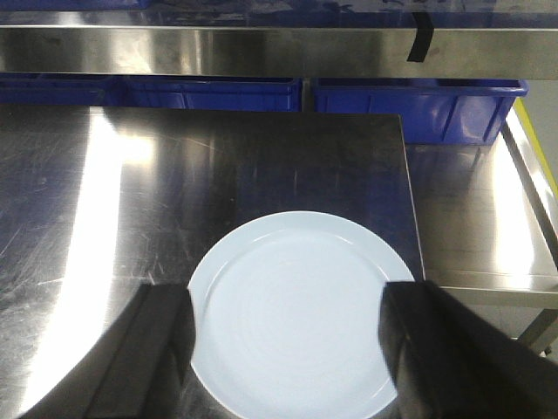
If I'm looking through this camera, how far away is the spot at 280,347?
about 13 inches
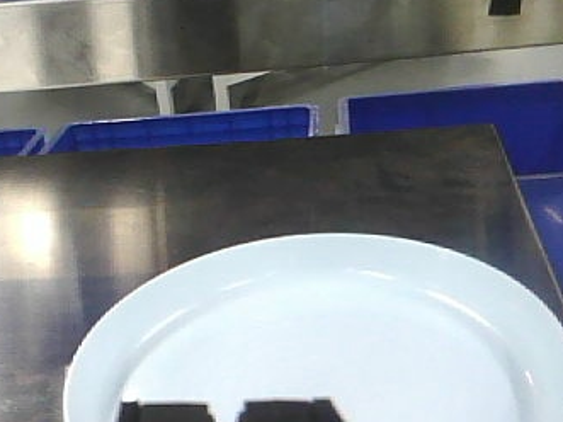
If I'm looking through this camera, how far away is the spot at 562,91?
about 47 inches
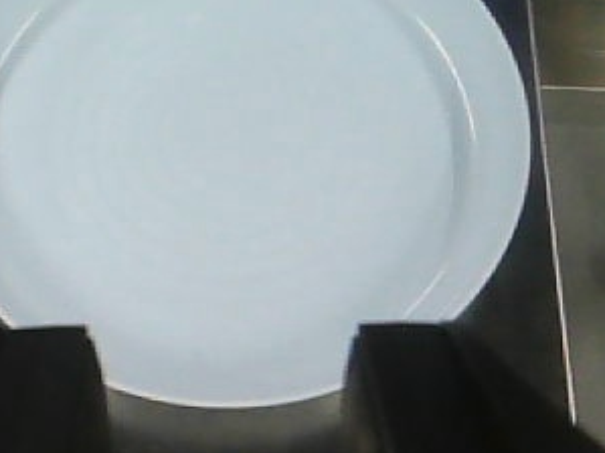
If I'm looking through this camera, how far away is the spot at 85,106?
about 13 inches
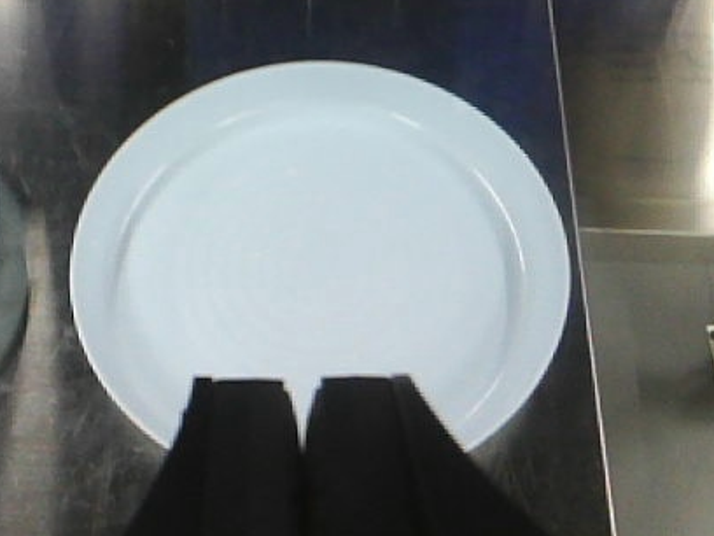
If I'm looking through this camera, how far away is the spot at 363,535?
about 3 inches
